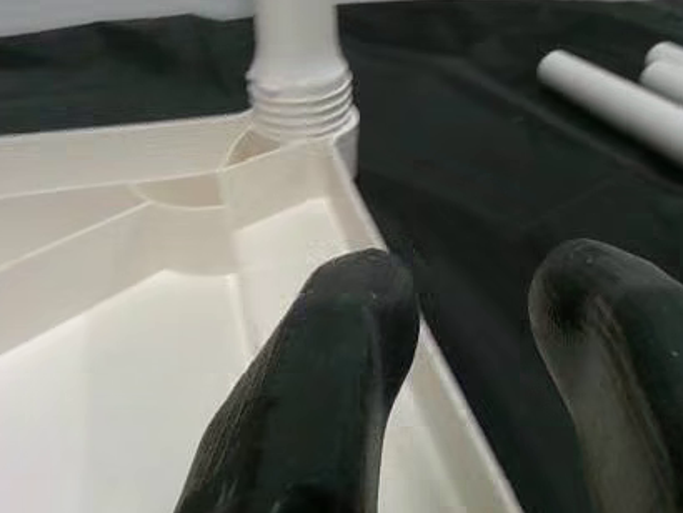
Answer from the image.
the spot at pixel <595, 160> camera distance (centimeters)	39.0
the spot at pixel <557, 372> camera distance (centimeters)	9.4
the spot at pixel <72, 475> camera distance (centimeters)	22.5
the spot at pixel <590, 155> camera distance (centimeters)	39.6
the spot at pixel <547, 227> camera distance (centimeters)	33.1
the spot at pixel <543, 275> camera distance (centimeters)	9.3
